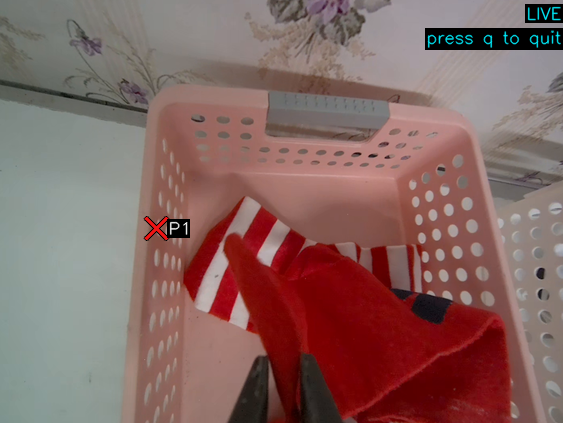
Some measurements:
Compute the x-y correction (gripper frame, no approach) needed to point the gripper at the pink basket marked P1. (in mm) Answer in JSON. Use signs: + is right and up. {"right_mm": -67, "up_mm": 19}
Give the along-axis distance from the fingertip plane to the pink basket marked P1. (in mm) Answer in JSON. {"value_mm": 60}
